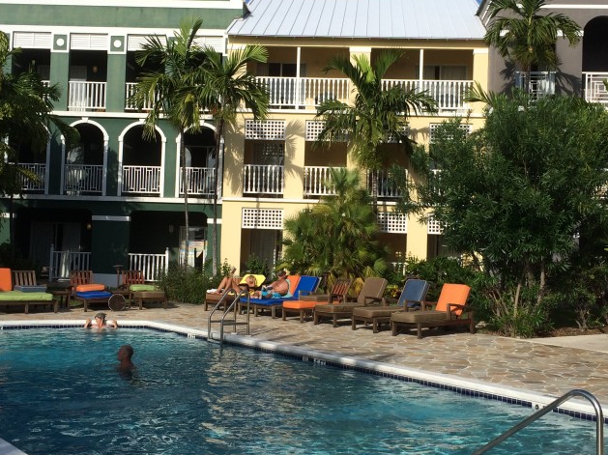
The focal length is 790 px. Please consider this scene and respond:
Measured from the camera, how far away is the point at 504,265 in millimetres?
16087

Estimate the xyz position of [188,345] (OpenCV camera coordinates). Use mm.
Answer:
(-2134, 2187, 14799)

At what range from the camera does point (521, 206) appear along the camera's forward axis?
48.4ft

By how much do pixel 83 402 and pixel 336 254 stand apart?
11283mm

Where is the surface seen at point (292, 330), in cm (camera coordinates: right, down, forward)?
(-24, 212, 1632)

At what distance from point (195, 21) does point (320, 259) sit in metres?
7.66

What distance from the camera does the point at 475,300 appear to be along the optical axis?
1727cm

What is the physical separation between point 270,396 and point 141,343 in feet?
17.7

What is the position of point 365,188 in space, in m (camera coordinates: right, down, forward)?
(1.75, -1.10, 22.31)

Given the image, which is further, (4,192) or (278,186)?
(278,186)

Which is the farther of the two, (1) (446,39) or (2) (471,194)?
(1) (446,39)

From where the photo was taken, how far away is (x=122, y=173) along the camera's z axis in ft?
82.2

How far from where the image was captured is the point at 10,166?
19.7 m

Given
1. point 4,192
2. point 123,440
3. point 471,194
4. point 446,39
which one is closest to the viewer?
point 123,440

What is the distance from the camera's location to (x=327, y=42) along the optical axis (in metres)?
24.3

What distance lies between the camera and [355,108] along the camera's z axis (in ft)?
71.0

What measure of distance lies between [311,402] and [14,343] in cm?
702

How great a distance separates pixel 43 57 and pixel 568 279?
63.1ft

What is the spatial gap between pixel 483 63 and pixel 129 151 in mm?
12056

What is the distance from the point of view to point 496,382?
10457mm

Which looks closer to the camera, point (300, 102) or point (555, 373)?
point (555, 373)

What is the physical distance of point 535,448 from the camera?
320 inches

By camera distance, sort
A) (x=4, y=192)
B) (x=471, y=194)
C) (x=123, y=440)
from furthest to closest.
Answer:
(x=4, y=192), (x=471, y=194), (x=123, y=440)
